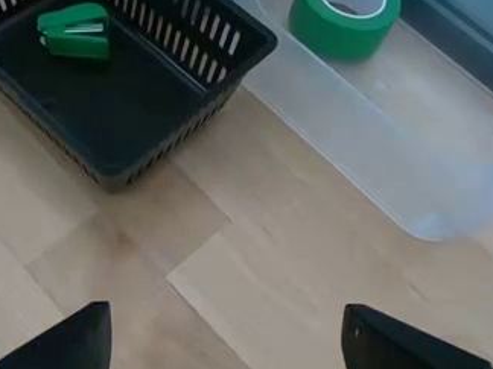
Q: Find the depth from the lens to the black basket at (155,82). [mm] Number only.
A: 285
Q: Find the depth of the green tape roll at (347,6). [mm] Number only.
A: 302
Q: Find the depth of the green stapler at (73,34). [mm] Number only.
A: 274
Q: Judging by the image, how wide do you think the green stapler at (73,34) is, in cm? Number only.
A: 3.7
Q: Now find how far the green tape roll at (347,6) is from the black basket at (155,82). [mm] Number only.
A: 129
